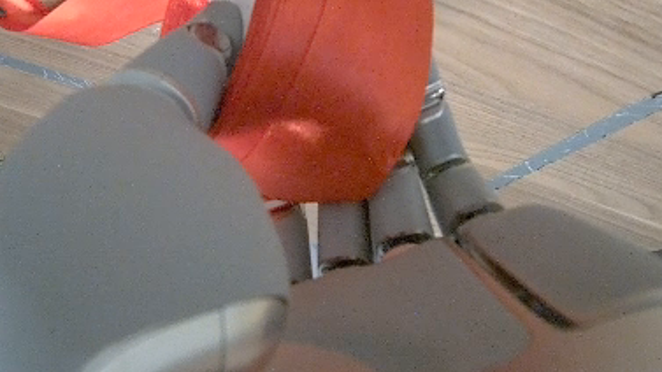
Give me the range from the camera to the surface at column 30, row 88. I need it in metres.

0.349 m

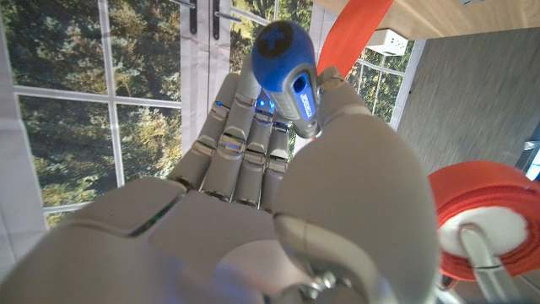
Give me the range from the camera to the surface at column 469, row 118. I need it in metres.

1.389 m

